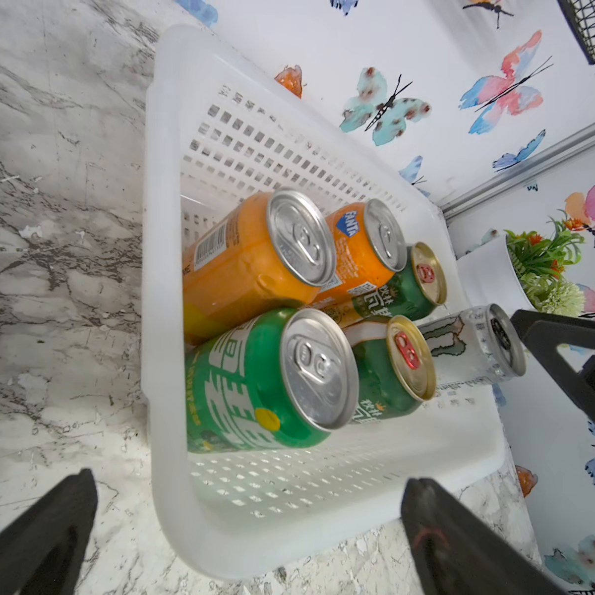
1. Of the white basket at (251,511) and the orange can at (364,224), which do my fingertips lie closer to?
the white basket
2. Of the Sprite can at (271,379) and the silver can at (473,339), which do my fingertips lie closer to?
the Sprite can
